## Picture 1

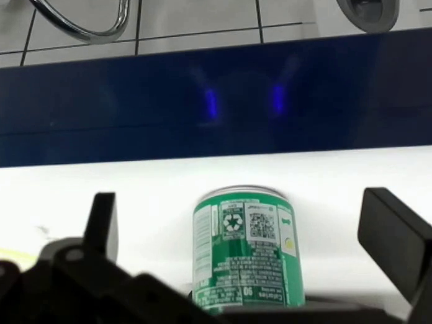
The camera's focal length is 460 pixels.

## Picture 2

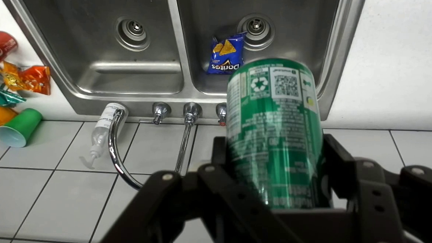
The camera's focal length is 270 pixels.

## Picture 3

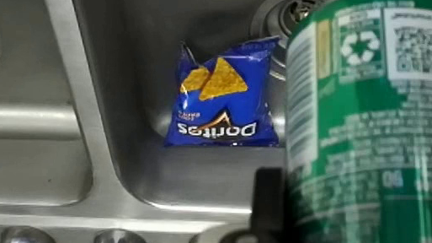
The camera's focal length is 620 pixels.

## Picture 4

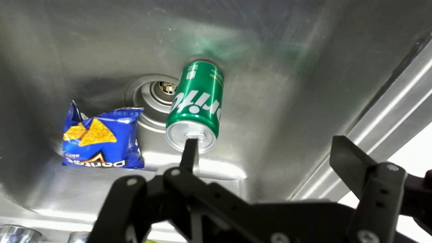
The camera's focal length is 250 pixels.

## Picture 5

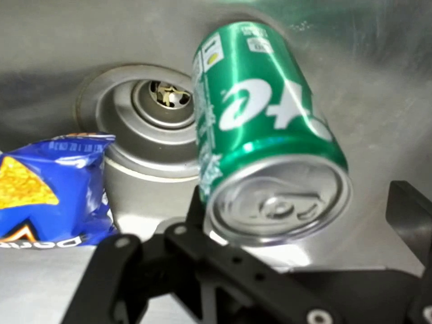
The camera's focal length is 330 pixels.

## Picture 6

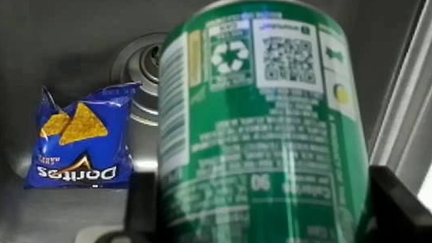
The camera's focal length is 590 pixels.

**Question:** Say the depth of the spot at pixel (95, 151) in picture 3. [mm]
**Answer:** 594 mm

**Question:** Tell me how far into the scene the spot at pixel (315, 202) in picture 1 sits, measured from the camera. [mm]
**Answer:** 269 mm

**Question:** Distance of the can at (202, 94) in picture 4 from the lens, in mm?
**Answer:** 249 mm

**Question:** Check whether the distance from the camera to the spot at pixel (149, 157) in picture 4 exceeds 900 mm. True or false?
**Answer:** false

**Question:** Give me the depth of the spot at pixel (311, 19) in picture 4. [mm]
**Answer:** 248 mm

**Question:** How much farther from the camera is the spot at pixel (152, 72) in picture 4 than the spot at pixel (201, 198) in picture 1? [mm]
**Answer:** 46 mm

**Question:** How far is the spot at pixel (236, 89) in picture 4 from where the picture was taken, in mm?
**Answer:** 315 mm

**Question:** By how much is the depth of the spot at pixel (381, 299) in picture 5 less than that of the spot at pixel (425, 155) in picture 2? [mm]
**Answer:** 647 mm

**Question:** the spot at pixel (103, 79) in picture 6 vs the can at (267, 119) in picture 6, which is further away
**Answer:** the spot at pixel (103, 79) in picture 6

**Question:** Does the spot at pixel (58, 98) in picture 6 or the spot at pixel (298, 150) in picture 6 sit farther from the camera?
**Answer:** the spot at pixel (58, 98) in picture 6

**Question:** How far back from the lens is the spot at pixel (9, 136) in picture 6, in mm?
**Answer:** 603 mm

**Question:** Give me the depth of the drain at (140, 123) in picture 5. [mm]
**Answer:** 226 mm

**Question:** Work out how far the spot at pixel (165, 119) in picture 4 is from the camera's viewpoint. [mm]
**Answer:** 360 mm

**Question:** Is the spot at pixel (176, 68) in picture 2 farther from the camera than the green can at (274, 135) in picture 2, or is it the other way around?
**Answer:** the spot at pixel (176, 68) in picture 2

